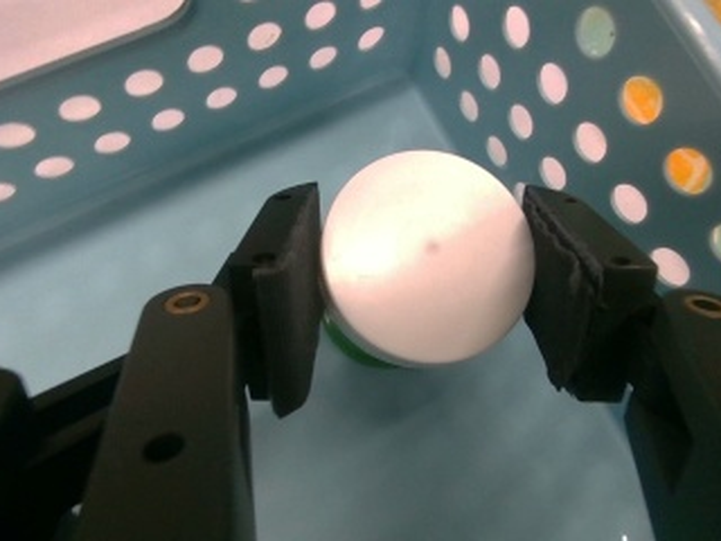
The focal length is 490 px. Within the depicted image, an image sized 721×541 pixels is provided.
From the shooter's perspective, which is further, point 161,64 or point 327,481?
point 327,481

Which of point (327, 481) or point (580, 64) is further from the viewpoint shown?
point (327, 481)

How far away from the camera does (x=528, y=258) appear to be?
8.7cm

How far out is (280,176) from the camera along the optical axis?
0.15 metres

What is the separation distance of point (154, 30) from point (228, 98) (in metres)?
0.03

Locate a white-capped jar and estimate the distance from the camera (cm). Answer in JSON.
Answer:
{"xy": [426, 258], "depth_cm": 8.0}

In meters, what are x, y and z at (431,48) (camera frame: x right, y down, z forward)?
(0.020, -0.063, 0.137)

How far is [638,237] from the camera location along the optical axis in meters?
0.10

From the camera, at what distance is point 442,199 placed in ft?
0.27

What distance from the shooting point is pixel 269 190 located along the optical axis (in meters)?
0.15

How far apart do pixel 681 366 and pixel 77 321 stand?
0.14 metres

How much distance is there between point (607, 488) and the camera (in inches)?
5.28

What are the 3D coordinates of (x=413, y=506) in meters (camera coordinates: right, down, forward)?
(0.014, 0.063, 0.130)

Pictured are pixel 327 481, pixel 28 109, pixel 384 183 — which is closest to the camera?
pixel 384 183

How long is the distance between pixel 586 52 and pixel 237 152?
0.322ft

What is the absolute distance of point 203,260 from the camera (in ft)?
0.46

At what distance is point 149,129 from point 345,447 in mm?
97

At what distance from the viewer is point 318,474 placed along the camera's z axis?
0.13 m
